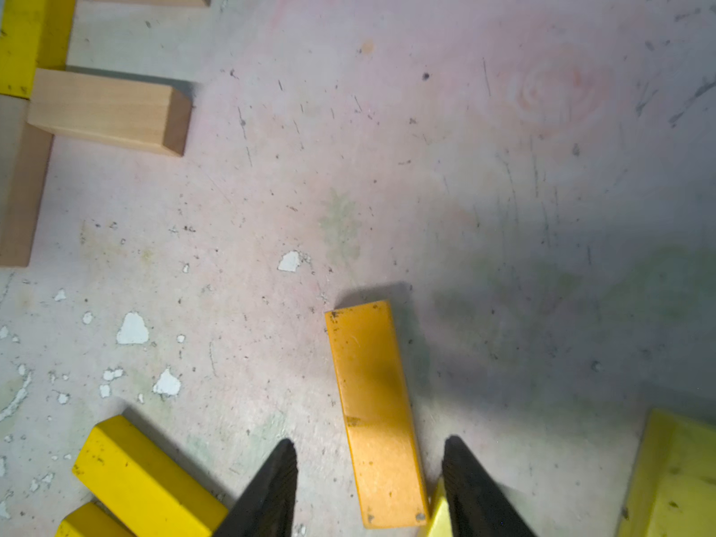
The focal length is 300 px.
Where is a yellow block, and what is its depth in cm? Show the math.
Pixel: (372, 381)
Opposite edges: (345, 423), (410, 411)
Span in pixels = √((410 − 345)² + (423 − 411)²) = 66 px
Real span ≈ 2.9 cm
Distance from the camera = focal length × real span ÷ span in pixels = 300 × 2.9 ÷ 66 = 13.2 cm
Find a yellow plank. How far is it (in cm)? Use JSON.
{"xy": [151, 495], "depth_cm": 15.1}
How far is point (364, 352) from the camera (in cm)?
13.3
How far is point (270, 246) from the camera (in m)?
0.159
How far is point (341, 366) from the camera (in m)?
0.135
